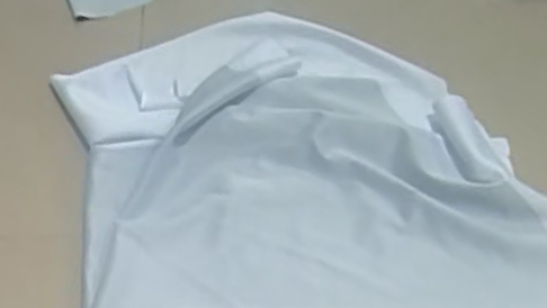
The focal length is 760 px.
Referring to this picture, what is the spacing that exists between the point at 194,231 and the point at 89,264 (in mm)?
72

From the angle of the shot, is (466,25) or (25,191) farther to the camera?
(466,25)

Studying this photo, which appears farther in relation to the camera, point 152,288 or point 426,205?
point 426,205

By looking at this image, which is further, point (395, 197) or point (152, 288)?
point (395, 197)

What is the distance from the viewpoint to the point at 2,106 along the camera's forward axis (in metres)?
0.610

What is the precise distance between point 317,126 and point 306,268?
0.393 feet

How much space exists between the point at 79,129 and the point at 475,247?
0.302m

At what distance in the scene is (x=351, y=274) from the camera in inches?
19.83

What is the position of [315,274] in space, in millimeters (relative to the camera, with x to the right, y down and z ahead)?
(28, 81, 503)

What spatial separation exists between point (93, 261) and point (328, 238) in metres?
0.156

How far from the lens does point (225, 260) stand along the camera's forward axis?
20.05 inches

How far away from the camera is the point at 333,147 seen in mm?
565

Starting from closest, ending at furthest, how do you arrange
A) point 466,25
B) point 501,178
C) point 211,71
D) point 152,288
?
point 152,288 < point 501,178 < point 211,71 < point 466,25

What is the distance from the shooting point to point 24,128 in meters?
0.574

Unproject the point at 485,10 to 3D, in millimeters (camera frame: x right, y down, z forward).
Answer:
(219, -148, 779)

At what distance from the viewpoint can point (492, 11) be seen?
78.2 cm

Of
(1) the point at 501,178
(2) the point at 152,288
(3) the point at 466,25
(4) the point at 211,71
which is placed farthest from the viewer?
(3) the point at 466,25

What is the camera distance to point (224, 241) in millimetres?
518

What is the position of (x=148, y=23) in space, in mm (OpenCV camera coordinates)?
(-109, -114, 677)

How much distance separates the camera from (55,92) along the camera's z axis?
60.3cm

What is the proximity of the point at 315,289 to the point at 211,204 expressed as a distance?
0.098 m

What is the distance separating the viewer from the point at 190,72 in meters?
0.605

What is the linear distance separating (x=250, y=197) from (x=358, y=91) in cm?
13.6
